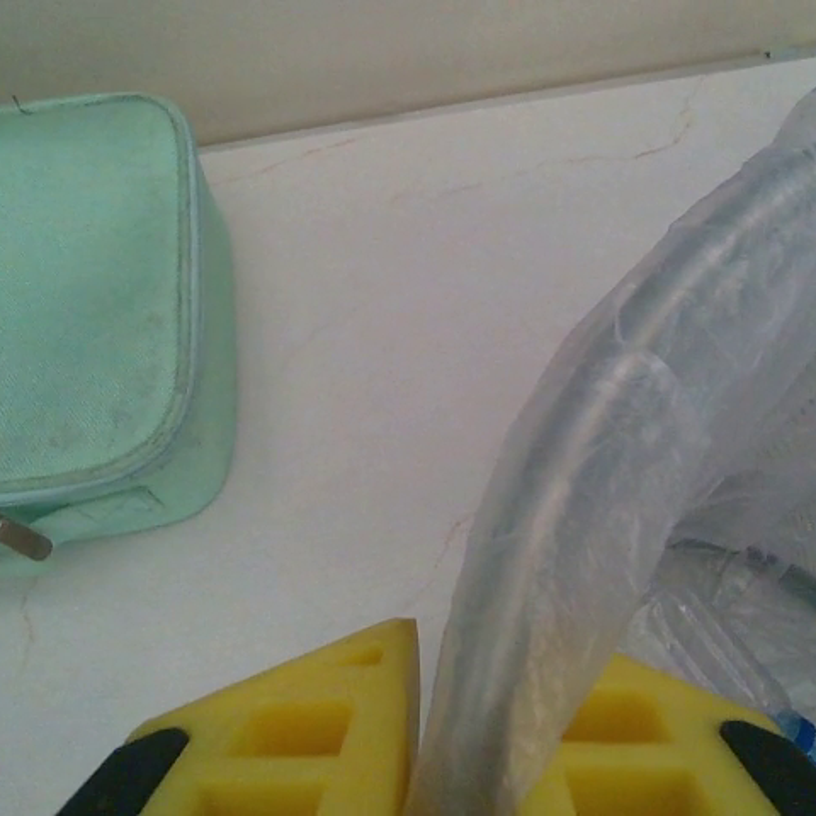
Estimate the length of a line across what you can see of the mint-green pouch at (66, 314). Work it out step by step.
Physical size ~ 23.2 cm
Edge pixels: (66, 99), (66, 541)
Size in pixels = 541 - 99 = 442 px
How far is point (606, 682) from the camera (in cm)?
7.1
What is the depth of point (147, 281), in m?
0.310
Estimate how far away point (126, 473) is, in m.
0.276
